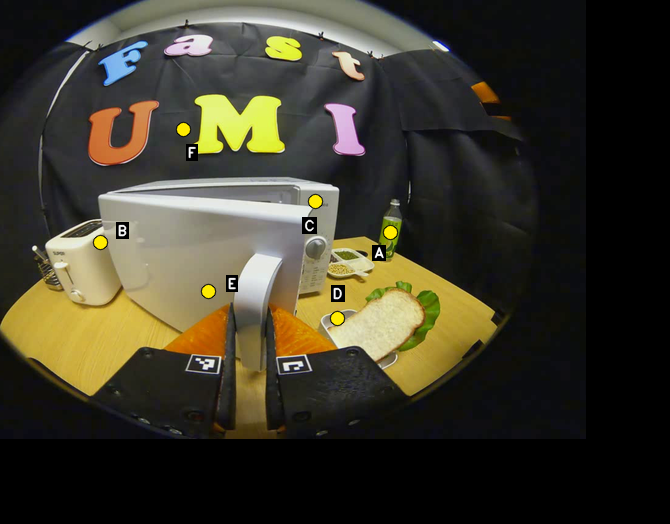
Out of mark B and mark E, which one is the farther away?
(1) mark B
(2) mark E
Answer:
1
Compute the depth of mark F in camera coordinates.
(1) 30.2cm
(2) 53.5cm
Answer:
2
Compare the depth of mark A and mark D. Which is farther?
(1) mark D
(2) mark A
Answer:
2
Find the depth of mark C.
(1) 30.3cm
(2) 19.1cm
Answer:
1
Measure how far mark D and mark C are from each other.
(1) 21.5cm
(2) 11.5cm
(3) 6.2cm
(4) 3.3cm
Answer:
1
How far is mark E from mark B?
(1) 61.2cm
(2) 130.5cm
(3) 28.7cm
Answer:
3
